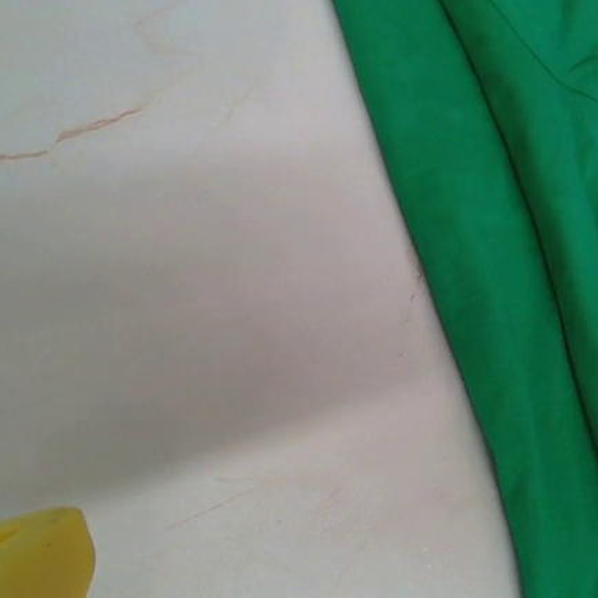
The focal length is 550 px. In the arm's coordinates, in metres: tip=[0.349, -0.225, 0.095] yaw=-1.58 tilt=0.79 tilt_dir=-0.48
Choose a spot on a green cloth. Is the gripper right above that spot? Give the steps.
Green cloth: pixel (540, 146)
Spot straight below the gripper: (256, 505)
Gap right in the image ≈ 0.105 m
Gap up in the image ≈ 0.132 m
Image right, in the arm's axes = (cos(yaw), sin(yaw)) = (cos(-1.58), sin(-1.58)) = (-0.009, -1.000)
Image up, in the arm's axes = (-sin(yaw), cos(yaw)) = (1.000, -0.009)
Move = gap right × image right + gap up × image up = 0.105 × (-0.009, -1.000) + 0.132 × (1.000, -0.009) = (0.131, -0.106) m
Target = tip + move = (0.349, -0.225) + (0.131, -0.106) = (0.480, -0.331) m
Distance to move = √(0.131² + (-0.106)²) = 0.169 m
Lined up (within 0.02 m)? 0.169 ≥ 0.02, so no
